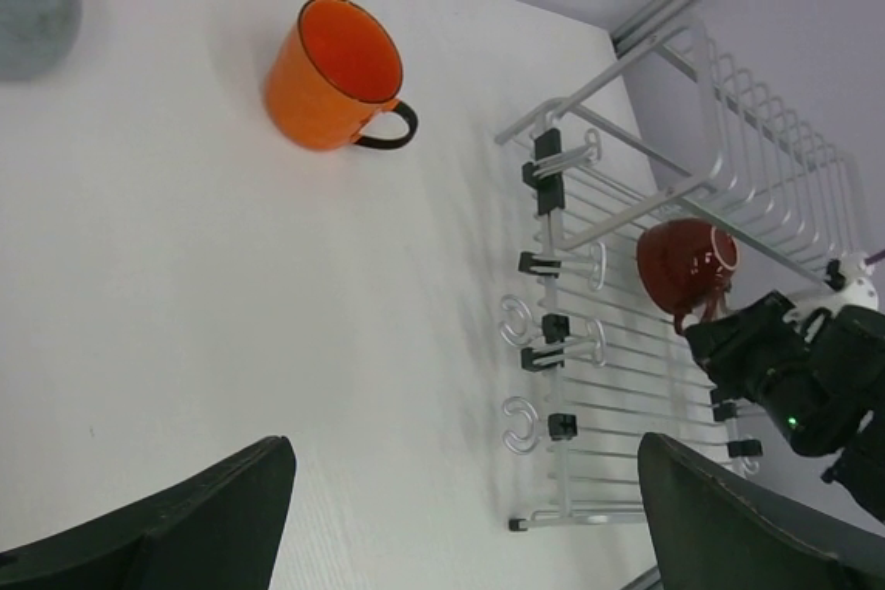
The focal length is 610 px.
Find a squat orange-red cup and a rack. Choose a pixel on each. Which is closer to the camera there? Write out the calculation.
Squat orange-red cup: at (325, 96), depth ≈ 45.1 cm
Rack: at (656, 394), depth ≈ 74.2 cm
Depths: 45.1 < 74.2
Closer to the camera: squat orange-red cup
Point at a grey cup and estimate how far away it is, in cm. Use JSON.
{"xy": [10, 39], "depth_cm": 34.7}
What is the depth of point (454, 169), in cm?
61.6
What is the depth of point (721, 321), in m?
0.59
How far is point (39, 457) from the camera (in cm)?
35.4
